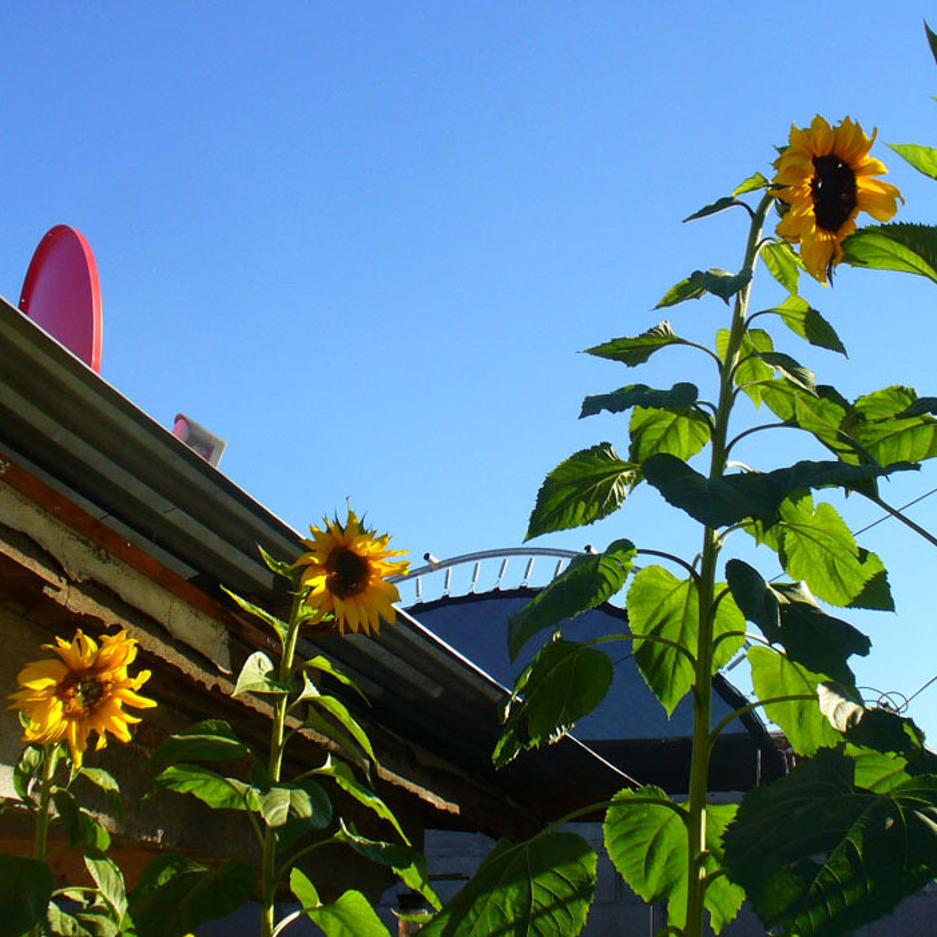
the sunflower at <829, 190> est. width (metres): 0.19
length estimate for the dark sunflower center at <833, 193> (metres): 0.09
